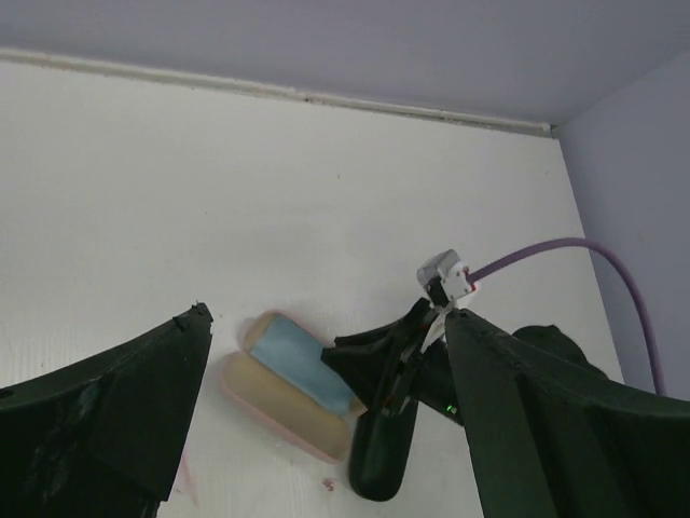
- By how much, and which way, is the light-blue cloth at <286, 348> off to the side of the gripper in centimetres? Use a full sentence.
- The left/right gap between the gripper fingers and the light-blue cloth at <286, 348> measures 5.9cm left.
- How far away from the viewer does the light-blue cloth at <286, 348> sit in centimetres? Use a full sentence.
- The distance between the camera and the light-blue cloth at <286, 348> comes out to 45.0cm.
